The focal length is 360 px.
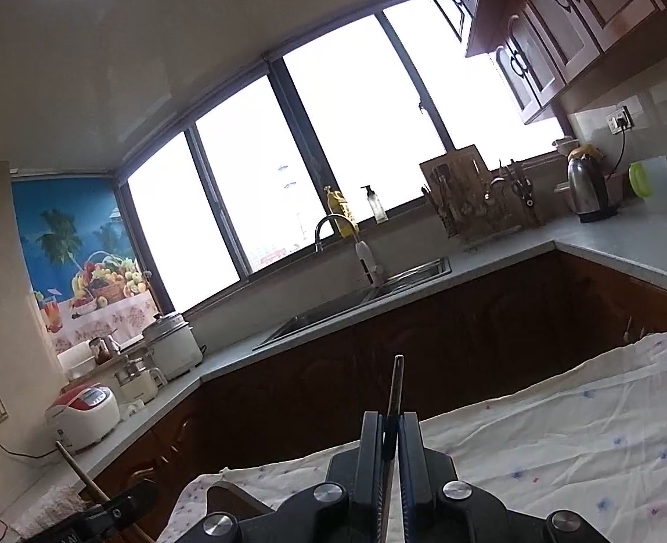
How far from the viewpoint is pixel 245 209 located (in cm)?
205.3

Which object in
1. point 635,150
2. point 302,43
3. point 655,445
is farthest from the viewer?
point 302,43

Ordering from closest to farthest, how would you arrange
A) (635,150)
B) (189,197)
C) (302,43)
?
1. (635,150)
2. (302,43)
3. (189,197)

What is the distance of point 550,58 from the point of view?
88.6 cm

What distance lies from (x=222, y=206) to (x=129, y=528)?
208.1 cm

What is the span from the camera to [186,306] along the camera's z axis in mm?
2254

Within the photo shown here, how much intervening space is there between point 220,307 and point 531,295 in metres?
1.667

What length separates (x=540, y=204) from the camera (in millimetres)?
1310

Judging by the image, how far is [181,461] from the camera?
1.093 metres

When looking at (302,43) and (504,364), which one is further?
(302,43)

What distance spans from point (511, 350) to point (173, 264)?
2.065 m

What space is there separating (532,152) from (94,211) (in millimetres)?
2583

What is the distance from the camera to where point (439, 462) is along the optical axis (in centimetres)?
8.2

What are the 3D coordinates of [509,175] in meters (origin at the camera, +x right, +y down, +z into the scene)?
(0.703, -0.421, 1.310)

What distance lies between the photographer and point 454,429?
1.211 feet

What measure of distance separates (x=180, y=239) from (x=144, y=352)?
81.4cm

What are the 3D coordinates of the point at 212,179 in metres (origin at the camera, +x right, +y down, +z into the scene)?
(-0.748, -0.576, 2.073)

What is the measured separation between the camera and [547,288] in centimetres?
98.2

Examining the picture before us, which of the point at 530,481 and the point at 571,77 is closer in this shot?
the point at 530,481

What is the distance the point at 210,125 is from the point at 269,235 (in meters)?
0.841

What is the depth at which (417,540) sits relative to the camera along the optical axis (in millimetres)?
56

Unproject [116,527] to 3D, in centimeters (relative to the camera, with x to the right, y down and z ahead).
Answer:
(-12.8, 13.0, 13.3)

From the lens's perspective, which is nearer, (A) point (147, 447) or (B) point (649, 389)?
(B) point (649, 389)
